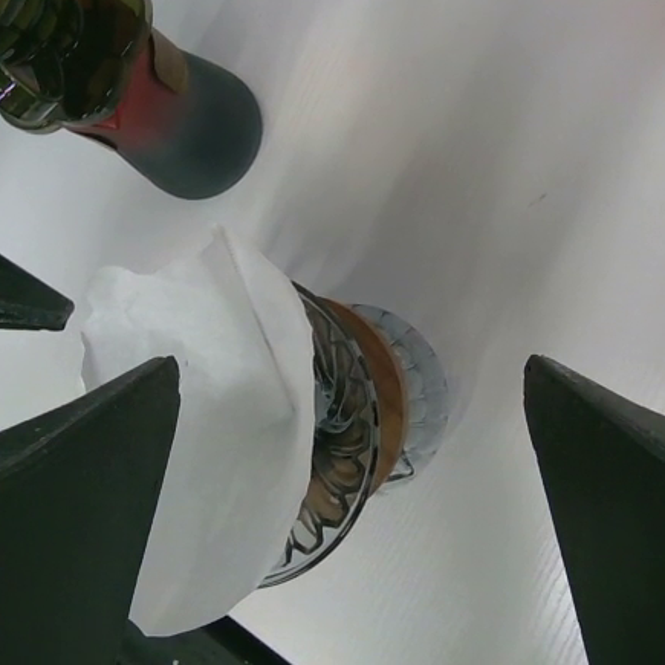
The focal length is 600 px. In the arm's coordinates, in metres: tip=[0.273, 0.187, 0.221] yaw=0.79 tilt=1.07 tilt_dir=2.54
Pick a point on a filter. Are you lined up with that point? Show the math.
Filter: pixel (208, 436)
Where the gripper would land if lowered vertically: (464, 380)
Error right in the image ≈ -0.045 m
Error up in the image ≈ -0.017 m
Image right, in the arm's axes = (cos(yaw), sin(yaw)) = (cos(0.79), sin(0.79)) = (0.704, 0.710)
Image up, in the arm's axes = (-sin(yaw), cos(yaw)) = (-0.710, 0.704)
Move = error right · image right + error up · image up = -0.045 · (0.704, 0.710) + (-0.017) · (-0.710, 0.704) = (-0.020, -0.044) m
Goal = tip + move = (0.273, 0.187) + (-0.020, -0.044) = (0.253, 0.143) m
Distance to move = √((-0.020)² + (-0.044)²) = 0.048 m
Lined up (within 0.02 m)? 0.048 ≥ 0.02, so no
